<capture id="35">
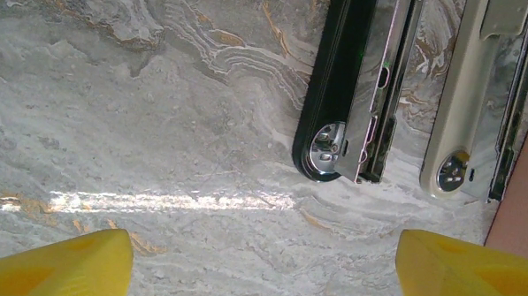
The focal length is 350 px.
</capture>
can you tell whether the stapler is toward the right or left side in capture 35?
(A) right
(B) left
A
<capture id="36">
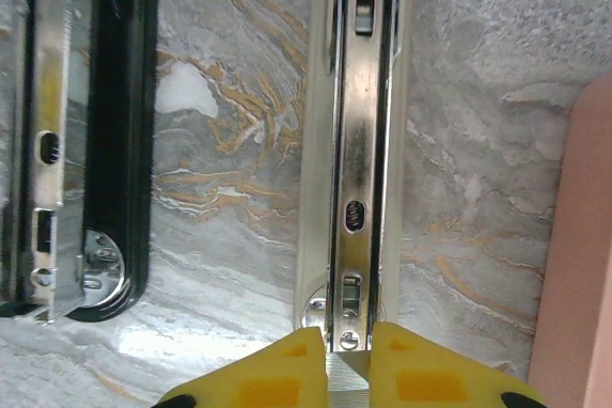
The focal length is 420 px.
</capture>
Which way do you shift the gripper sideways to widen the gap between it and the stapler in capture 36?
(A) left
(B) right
B
